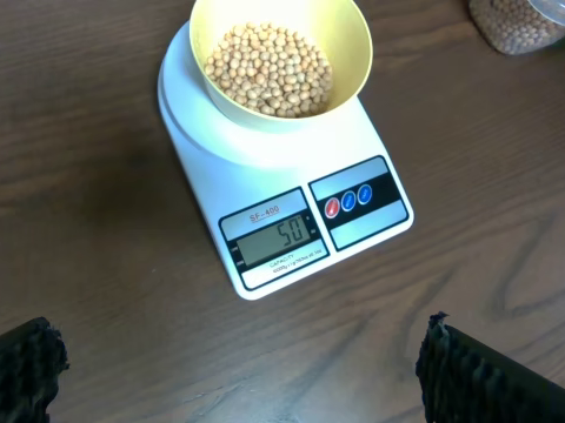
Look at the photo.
Getting the TCP in line with the bowl at <328, 21> takes 6 centimetres to the right and 7 centimetres up.
The gap between the jaw tips and the scale at <300, 193> is about 20 centimetres.
